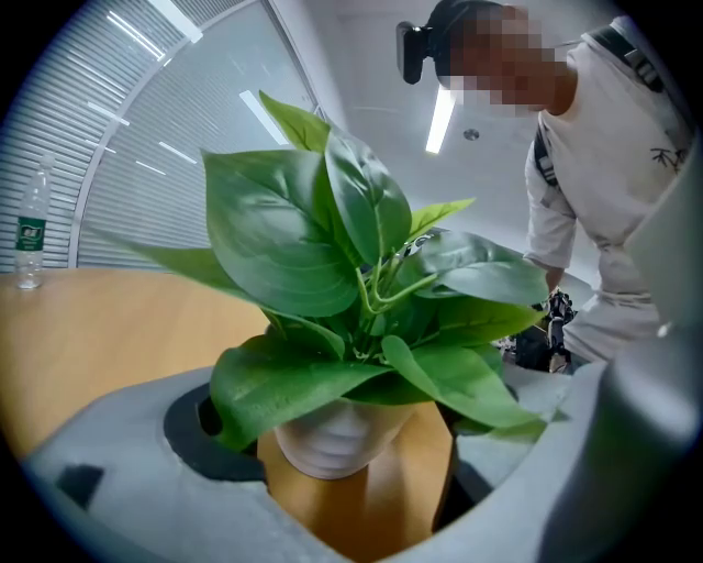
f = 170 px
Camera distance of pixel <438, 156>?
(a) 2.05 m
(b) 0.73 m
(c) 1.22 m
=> a
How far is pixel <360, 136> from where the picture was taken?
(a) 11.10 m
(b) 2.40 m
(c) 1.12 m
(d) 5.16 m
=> b
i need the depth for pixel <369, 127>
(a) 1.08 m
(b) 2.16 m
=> b
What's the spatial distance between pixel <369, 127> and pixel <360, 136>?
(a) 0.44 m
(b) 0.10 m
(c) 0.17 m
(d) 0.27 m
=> d
